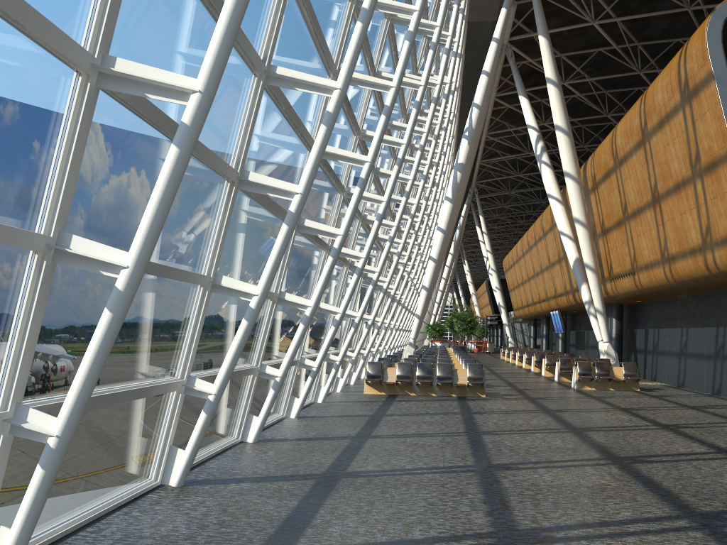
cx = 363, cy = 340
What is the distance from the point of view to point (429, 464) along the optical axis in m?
7.90

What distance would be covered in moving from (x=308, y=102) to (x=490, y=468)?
210 inches

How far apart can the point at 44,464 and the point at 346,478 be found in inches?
148

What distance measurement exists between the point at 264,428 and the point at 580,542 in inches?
259

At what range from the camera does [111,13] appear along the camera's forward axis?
150 inches

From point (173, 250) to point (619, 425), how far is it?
9.15m

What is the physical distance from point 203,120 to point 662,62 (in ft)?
134

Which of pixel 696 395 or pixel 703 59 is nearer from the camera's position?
pixel 703 59

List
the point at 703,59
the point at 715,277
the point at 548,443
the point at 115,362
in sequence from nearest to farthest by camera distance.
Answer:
the point at 115,362
the point at 548,443
the point at 703,59
the point at 715,277

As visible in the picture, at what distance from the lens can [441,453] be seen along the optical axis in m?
8.61

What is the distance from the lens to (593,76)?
126 ft

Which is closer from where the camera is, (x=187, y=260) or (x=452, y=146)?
(x=187, y=260)

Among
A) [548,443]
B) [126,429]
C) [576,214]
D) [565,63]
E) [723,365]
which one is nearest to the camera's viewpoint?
[126,429]

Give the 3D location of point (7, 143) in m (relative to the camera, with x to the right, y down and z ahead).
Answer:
(-1.93, -1.06, 3.39)

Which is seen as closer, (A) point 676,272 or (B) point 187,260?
(B) point 187,260

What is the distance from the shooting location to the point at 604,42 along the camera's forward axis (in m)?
33.7

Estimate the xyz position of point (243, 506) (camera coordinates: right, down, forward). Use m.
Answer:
(-1.13, 1.56, 5.88)

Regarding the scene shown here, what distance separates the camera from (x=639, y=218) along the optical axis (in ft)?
60.0

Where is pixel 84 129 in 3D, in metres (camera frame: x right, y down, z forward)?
(-1.72, -1.30, 3.86)

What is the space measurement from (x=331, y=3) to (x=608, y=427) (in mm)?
8354

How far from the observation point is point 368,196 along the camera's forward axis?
11785 mm

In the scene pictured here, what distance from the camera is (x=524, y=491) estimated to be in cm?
661

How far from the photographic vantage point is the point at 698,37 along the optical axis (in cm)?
1279
